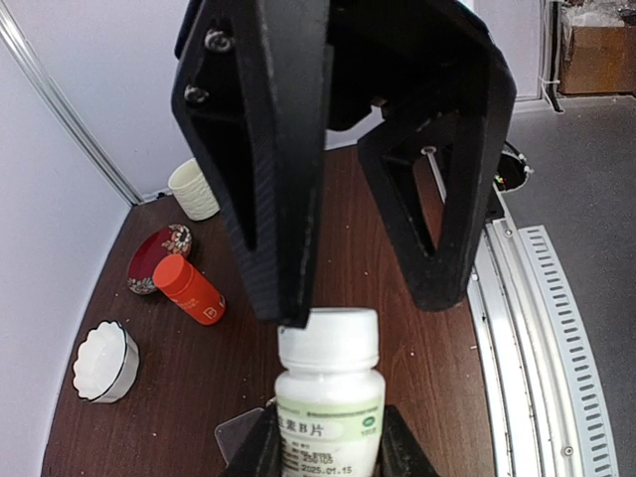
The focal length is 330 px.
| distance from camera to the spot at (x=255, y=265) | 6.7 cm |
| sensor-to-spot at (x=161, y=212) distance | 68.5 cm |
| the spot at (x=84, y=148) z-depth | 64.0 cm |
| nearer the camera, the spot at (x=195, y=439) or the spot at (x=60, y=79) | the spot at (x=195, y=439) |
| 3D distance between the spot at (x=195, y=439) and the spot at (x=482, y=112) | 43.6 cm |
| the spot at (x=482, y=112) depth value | 8.5 cm |
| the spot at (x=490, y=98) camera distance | 8.4 cm |
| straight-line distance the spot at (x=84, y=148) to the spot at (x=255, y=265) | 84.7 cm |
